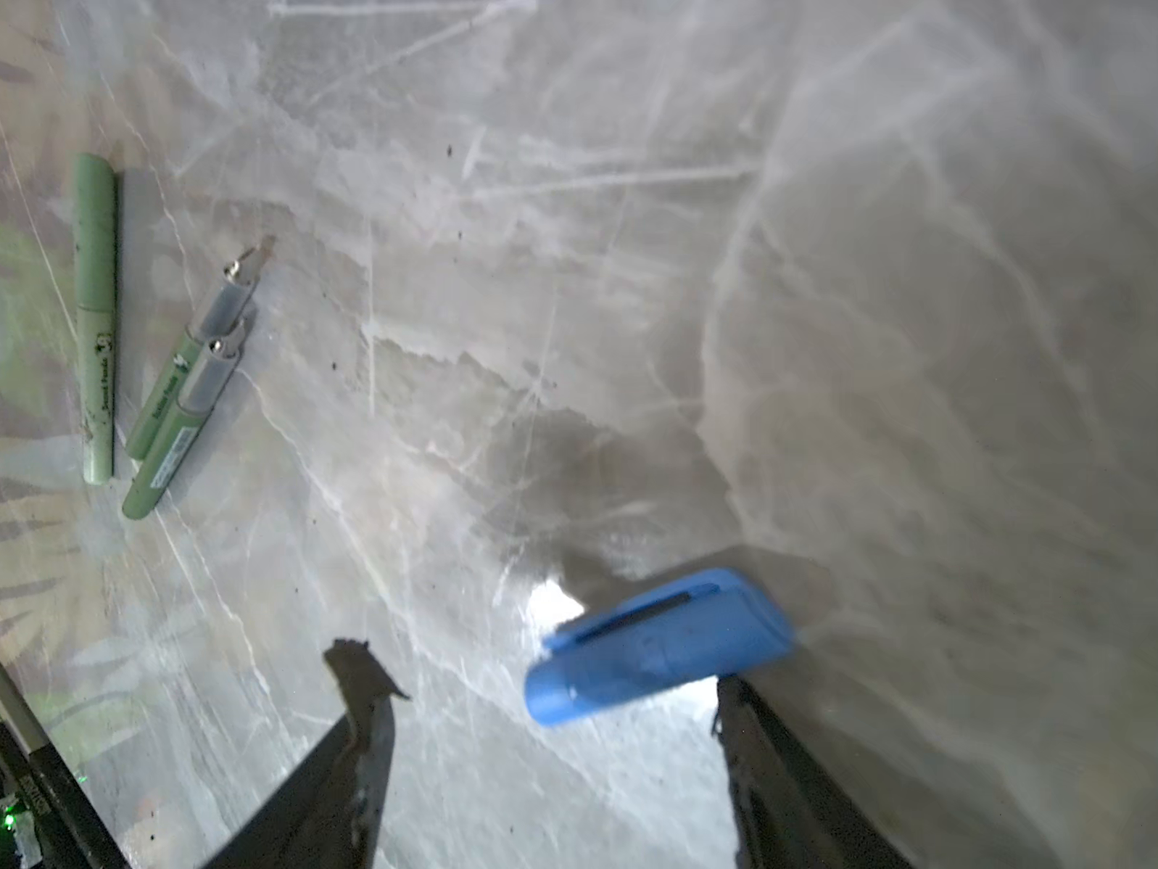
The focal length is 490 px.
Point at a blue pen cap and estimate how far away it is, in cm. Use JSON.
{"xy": [663, 645], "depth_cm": 9.4}
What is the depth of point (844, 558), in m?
0.086
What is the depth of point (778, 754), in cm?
7.3
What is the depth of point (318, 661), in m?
0.169
